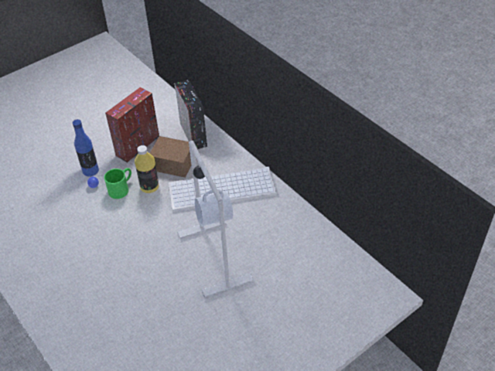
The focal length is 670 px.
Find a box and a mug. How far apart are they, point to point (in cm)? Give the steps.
Box: pixel (132, 124), depth ≈ 235.5 cm
Mug: pixel (117, 182), depth ≈ 225.7 cm
Gap across the image ≈ 20.9 cm
Depth gap = 235.5 - 225.7 = 9.8 cm
Total distance = √(gap across the image² + depth gap²) = √(20.9² + 9.8²) = 23.1 cm
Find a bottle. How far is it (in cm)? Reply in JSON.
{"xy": [84, 150], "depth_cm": 229.6}
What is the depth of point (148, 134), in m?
2.456
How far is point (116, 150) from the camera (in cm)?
242.3
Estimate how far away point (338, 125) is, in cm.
230.7
